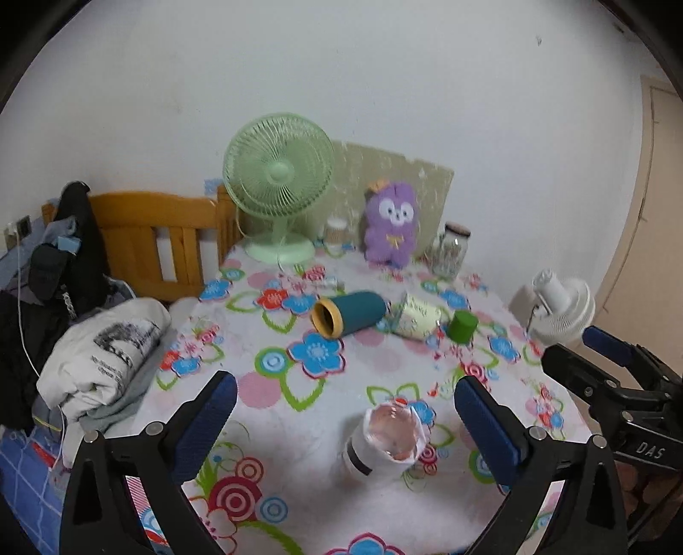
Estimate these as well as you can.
The point at 245,403 vs the point at 416,471: is the first one nearer the camera?
No.
Estimate the distance between the camera and the point at 207,96.
About 46 cm.
The point at 357,277 closer than 30 cm to the lens?
No.
